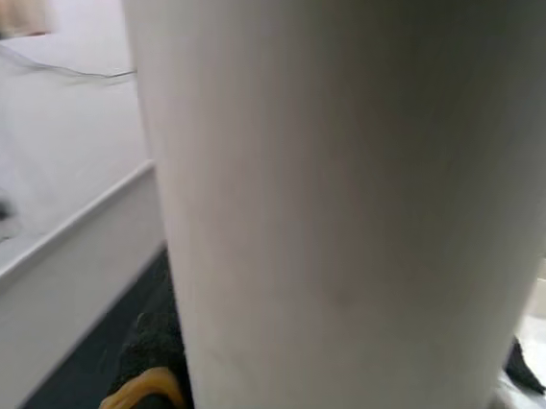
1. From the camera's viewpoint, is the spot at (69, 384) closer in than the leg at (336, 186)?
Nope.
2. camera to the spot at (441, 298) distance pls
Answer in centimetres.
5.1
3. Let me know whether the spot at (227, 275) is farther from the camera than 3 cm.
Yep.
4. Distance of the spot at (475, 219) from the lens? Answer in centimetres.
4.7
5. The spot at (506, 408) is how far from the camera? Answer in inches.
2.6
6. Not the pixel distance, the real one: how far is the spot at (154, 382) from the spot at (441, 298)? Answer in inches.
1.8
